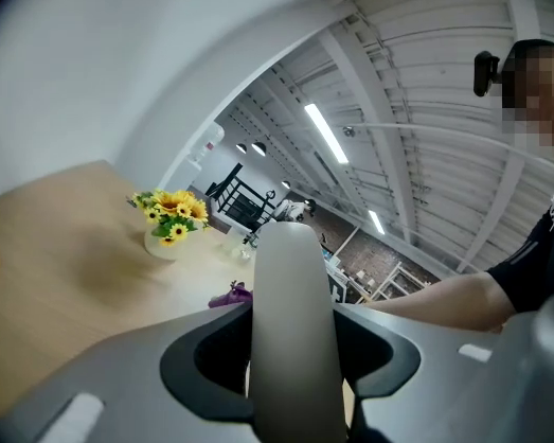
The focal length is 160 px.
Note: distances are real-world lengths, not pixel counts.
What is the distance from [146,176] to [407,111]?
8.918ft

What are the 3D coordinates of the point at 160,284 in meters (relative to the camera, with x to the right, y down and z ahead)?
(-0.262, 0.137, 0.302)

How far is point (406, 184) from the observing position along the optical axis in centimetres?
232.8

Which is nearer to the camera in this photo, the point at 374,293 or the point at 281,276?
the point at 281,276

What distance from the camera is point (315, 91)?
2365mm

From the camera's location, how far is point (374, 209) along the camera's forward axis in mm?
4281

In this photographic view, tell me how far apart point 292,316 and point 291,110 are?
3908mm

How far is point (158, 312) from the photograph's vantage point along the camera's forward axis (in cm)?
24.4

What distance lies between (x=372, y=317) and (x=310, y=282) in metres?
0.044

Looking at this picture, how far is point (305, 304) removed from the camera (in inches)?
3.71

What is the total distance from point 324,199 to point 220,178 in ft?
12.423

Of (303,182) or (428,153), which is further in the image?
(303,182)

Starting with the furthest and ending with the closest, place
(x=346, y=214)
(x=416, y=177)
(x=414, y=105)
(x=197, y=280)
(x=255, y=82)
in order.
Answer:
1. (x=346, y=214)
2. (x=255, y=82)
3. (x=416, y=177)
4. (x=414, y=105)
5. (x=197, y=280)

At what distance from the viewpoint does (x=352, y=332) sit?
7.4 centimetres

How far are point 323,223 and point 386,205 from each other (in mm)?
2350

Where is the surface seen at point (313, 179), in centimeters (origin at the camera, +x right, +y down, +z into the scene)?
(122.9, -145.8, 535.7)

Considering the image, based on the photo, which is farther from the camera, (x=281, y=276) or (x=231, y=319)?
(x=281, y=276)

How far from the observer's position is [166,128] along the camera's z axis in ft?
2.465

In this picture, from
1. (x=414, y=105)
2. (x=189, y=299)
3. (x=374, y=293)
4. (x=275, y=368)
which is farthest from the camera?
(x=374, y=293)

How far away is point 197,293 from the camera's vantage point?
0.367 m

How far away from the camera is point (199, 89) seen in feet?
2.403

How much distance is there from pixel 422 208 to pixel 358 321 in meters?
3.880

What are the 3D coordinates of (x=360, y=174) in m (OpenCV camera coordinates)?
(2.085, -1.211, 3.648)
